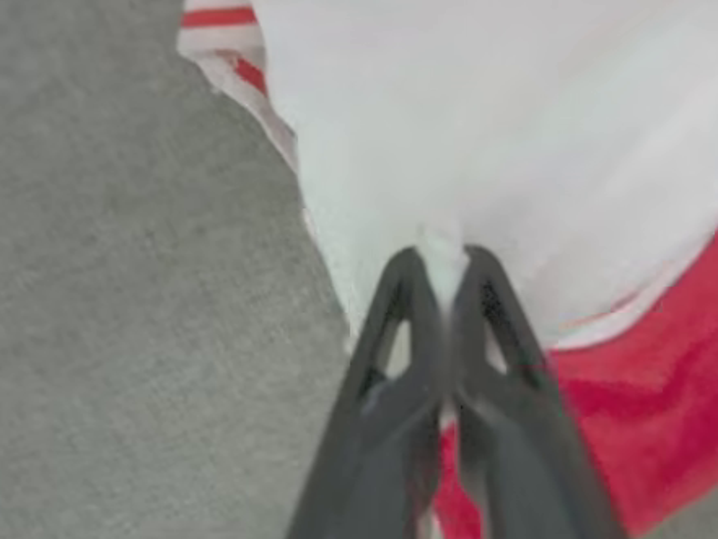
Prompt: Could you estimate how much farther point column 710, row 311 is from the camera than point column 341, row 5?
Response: approximately 1.2 in

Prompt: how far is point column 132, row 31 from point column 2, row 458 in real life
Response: approximately 4.8 in

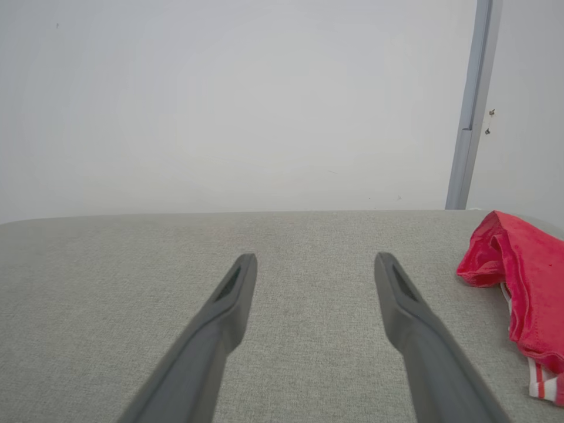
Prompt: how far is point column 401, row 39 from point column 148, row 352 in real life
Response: approximately 23.2 in

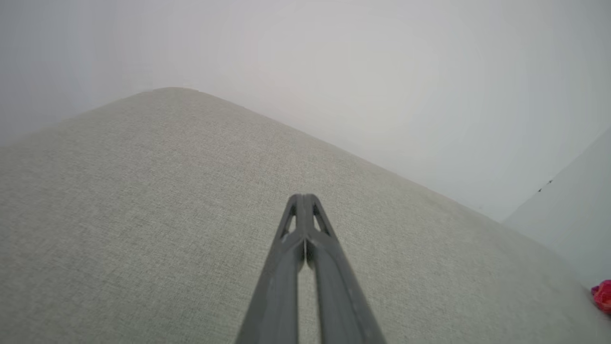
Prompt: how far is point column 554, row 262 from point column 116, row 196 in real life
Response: approximately 30.6 in

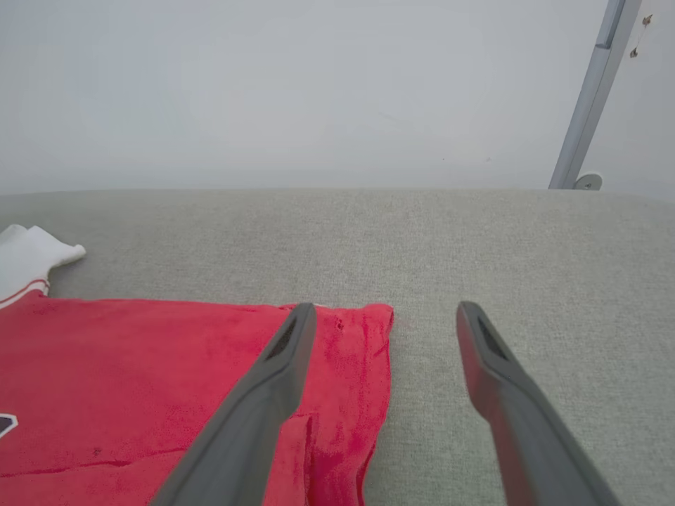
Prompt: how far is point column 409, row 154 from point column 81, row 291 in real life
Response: approximately 16.7 in

